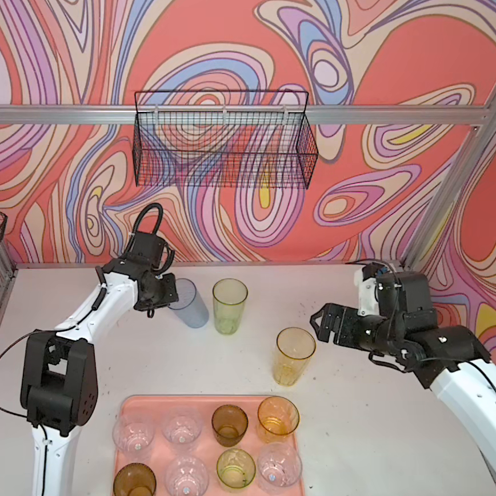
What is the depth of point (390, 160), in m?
1.026
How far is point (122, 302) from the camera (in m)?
0.686
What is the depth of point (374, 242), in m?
1.230
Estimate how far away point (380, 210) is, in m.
1.140
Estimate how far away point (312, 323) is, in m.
0.768
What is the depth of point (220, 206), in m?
1.131
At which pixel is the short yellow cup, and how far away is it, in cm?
(278, 418), 91.7 cm
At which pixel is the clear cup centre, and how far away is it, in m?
(280, 468), 0.853 m
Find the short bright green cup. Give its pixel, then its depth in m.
(235, 463), 0.846 m
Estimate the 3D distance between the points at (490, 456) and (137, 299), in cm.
53.8
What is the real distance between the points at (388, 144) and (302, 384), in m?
0.608
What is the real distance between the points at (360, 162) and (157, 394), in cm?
74.7
